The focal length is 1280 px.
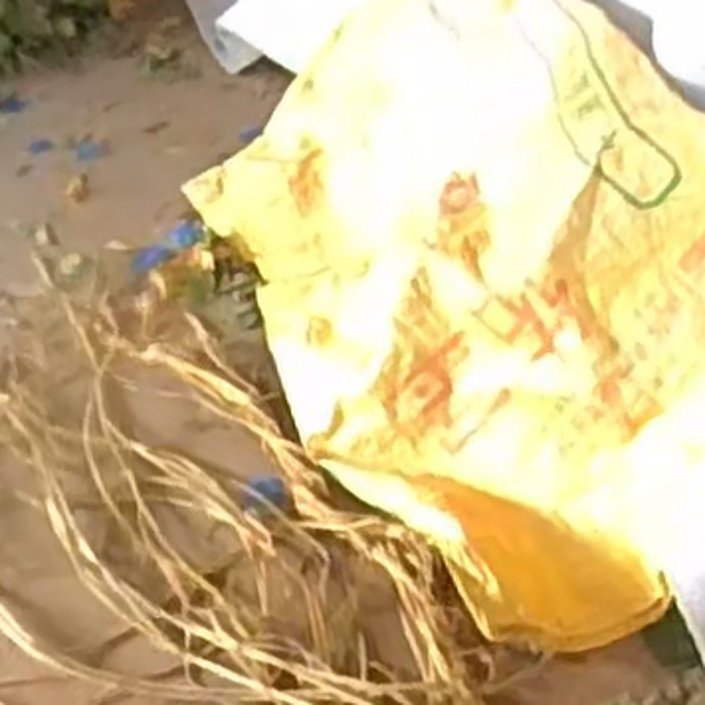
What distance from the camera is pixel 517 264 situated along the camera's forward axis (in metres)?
1.145

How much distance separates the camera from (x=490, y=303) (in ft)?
3.842

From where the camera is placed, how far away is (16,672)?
41.00 inches

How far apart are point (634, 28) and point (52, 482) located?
0.696 m

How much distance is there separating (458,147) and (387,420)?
31.0cm

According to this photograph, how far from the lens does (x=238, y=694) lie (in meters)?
0.998

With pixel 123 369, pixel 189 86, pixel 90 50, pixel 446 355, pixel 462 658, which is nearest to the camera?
pixel 462 658

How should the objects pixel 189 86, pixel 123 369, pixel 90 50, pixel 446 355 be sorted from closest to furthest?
pixel 446 355, pixel 123 369, pixel 189 86, pixel 90 50

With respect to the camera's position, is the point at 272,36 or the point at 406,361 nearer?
the point at 406,361

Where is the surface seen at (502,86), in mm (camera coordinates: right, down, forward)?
(153, -272, 1334)

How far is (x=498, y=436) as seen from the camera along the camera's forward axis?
3.876ft

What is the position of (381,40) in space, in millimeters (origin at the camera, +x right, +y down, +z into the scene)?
(34, -376, 1574)

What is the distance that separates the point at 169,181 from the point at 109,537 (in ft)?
2.276

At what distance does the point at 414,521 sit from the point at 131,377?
0.394 metres

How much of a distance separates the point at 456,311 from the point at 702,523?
0.958ft

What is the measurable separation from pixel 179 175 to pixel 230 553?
744 mm

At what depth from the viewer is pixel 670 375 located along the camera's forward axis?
110.9 cm

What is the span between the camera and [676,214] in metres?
1.079

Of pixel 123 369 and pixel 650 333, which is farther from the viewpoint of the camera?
pixel 123 369

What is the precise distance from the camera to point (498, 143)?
1.294 m

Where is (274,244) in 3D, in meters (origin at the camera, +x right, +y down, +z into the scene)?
(-0.099, -0.136, 1.627)

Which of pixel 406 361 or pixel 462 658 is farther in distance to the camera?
pixel 406 361

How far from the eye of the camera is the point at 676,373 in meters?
1.107
